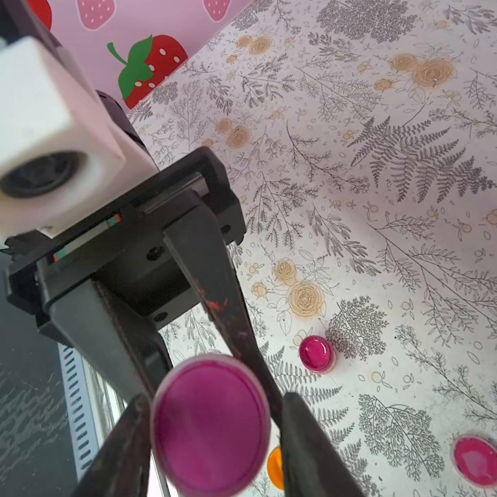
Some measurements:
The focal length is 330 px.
Prompt: If a spotlight crossed the photo starting at the right edge, would it light the pink disc @ (477, 459) after or before lighting the centre?
Response: Before.

Prompt: Taking x as the pixel column, increasing rightward, which object would argmax over x return: the magenta cap @ (211, 424) or the pink disc @ (477, 459)?
Response: The pink disc.

Prompt: Suppose a radar at the camera lens pinged once. Would the echo off the pink disc @ (477, 459) arrive before the echo off the magenta cap @ (211, 424)?
Response: No.

